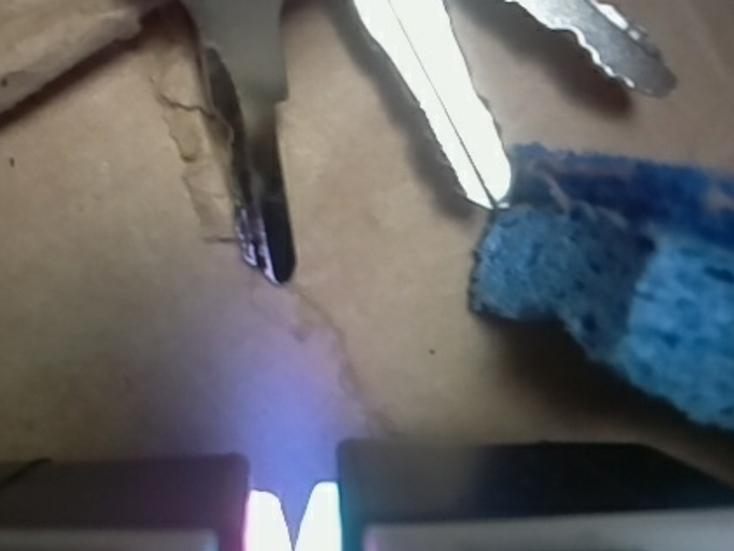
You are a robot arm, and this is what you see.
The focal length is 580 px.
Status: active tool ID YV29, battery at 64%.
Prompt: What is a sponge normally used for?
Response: It is normally used for wiping and cleaning surfaces or dishes.

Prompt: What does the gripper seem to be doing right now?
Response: It seems to be hovering with its jaws empty over some scattered items, perhaps about to pick one up.

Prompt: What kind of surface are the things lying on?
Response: A plain tan or brown surface

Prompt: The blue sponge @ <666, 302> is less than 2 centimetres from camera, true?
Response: no

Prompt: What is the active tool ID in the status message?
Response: The active tool ID is YV29.

